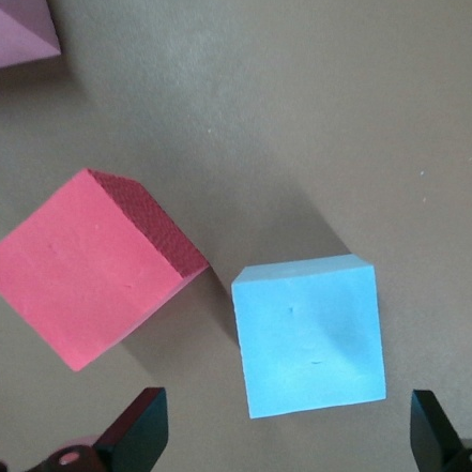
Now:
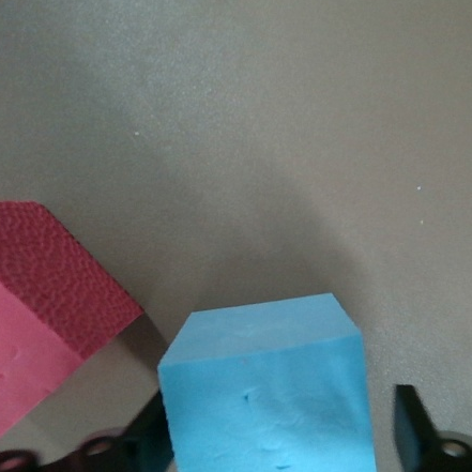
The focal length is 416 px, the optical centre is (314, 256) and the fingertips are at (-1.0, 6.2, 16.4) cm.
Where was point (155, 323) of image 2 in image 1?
[217, 275]
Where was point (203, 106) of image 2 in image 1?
[258, 110]
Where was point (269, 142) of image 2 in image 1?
[306, 137]
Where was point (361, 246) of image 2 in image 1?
[376, 218]
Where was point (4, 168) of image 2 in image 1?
[115, 156]
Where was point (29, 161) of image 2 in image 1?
[132, 150]
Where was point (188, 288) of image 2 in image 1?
[243, 248]
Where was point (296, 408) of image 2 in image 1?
[326, 320]
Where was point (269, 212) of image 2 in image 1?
[305, 191]
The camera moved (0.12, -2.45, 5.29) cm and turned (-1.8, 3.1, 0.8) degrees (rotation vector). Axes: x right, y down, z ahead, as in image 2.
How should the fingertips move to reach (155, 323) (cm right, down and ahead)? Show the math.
Match in image 1: (217, 275)
Lens distortion: small
With the camera's turn undone = (217, 275) rotated by (1.8, -3.1, -0.8) degrees = (193, 264)
Disparity in y = 264 - 323 = -59 px
Pixels from centre = 264 - 256 = 8 px
Depth = (focal length × move down - pixels from centre × move ahead) / disparity = (416 × (-2.45) - 8 × 5.29) / (-59) = (-1019.2 - 42.32) / (-59) = -1061.52 / (-59) = 18.0 cm
Right of the camera = (x - centre x) × depth / focal length = (155 - 314) × 18.0 / 416 = -6.9 cm
Down from the camera = (y - centre y) × depth / focal length = (323 - 256) × 18.0 / 416 = 2.9 cm
Offset = (right, down, depth) - fingertips = (-6.9, 2.9, 18.0) - (-1.0, 6.2, 16.4) = (-5.9, -3.3, 1.6) cm
Is that point where the fingertips would close? no
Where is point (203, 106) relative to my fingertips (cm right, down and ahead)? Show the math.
Match in image 1: (258, 110)
Lens distortion: small
With the camera's turn undone = (258, 110) rotated by (1.8, -3.1, -0.8) degrees = (232, 95)
Disparity in x = 232 - 203 = 29 px
Pixels from centre = 232 - 314 = -82 px
Depth = (focal length × move right - pixels from centre × move ahead) / disparity = (416 × 0.12 - (-82) × 5.29) / 29 = (49.92 - (-433.78)) / 29 = 483.7 / 29 = 16.7 cm
Right of the camera = (x - centre x) × depth / focal length = (203 - 314) × 16.7 / 416 = -4.5 cm
Down from the camera = (y - centre y) × depth / focal length = (106 - 256) × 16.7 / 416 = -6.0 cm
Offset = (right, down, depth) - fingertips = (-4.5, -6.0, 16.7) - (-1.0, 6.2, 16.4) = (-3.5, -12.2, 0.3) cm
Is that point where the fingertips would close? no
